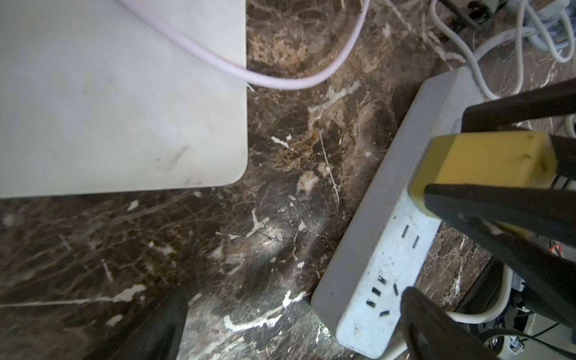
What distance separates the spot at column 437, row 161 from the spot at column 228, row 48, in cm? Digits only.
11.6
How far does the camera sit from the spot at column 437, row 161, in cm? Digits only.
11.8
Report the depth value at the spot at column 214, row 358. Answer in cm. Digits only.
11.1
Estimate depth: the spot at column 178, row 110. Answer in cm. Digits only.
8.1
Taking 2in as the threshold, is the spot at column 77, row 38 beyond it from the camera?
Yes
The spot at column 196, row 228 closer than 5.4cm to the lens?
No
